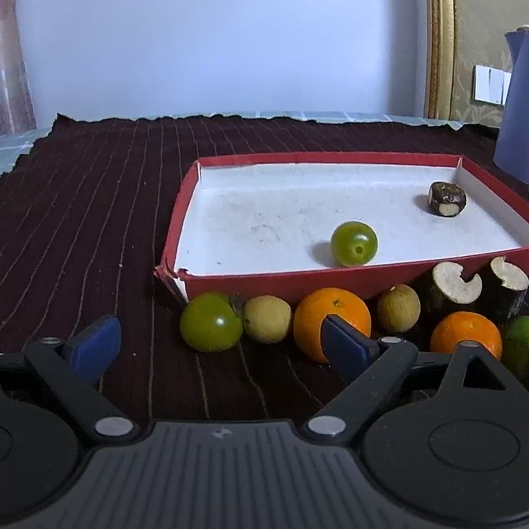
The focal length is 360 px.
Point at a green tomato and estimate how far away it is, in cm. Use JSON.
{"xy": [210, 321], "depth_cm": 18.2}
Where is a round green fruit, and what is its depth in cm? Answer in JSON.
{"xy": [354, 244], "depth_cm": 23.9}
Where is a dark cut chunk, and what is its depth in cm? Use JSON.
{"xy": [447, 198], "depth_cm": 29.3}
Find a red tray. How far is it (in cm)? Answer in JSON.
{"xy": [321, 283], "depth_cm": 20.1}
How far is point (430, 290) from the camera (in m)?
0.187
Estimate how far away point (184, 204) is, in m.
0.295
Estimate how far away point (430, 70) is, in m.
0.695
